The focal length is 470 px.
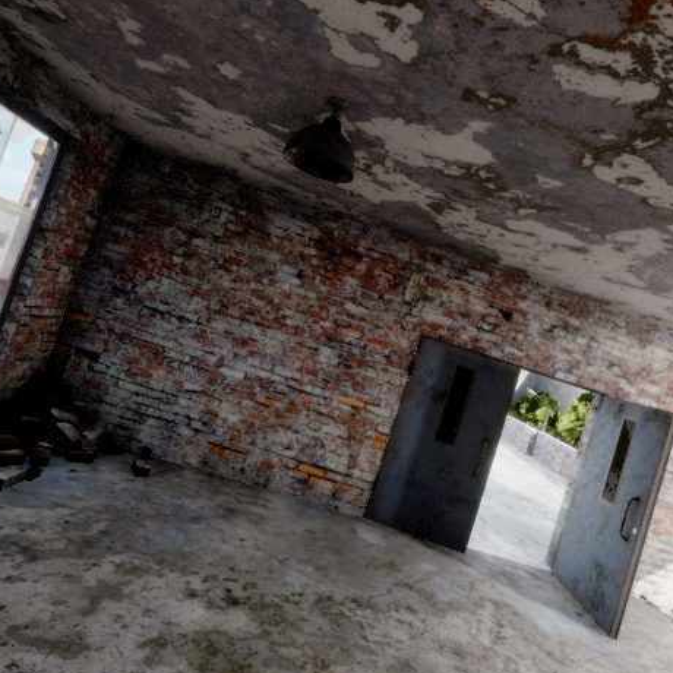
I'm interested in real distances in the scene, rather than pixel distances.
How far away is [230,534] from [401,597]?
1534 millimetres

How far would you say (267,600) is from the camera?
3.40m

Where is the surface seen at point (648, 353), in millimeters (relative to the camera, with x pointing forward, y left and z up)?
(5394, -3799, -200)

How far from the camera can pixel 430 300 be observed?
17.6ft

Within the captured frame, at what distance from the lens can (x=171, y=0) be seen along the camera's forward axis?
225 centimetres

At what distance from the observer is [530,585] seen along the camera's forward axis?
488 centimetres

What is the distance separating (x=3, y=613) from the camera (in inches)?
105

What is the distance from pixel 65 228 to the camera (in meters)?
4.84

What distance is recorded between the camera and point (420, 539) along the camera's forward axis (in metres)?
5.28

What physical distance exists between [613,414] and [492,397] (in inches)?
54.7

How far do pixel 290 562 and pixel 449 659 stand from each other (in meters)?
1.41

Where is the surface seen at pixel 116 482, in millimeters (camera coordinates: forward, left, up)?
(4529, 1993, -1322)

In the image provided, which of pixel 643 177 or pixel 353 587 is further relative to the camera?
pixel 353 587

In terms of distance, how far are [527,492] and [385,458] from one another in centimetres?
535

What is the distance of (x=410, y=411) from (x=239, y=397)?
6.36 ft

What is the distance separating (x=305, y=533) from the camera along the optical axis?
4597mm

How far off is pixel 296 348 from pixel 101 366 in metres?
2.11

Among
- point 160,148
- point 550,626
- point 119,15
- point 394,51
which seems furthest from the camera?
point 160,148

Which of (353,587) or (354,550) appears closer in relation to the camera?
(353,587)

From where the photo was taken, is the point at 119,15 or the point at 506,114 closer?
the point at 506,114

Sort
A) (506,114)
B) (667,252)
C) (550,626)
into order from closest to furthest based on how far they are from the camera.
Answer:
(506,114) < (667,252) < (550,626)

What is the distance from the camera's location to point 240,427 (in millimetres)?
5386

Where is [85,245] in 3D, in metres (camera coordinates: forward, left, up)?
(5.28, 2.69, 1.00)
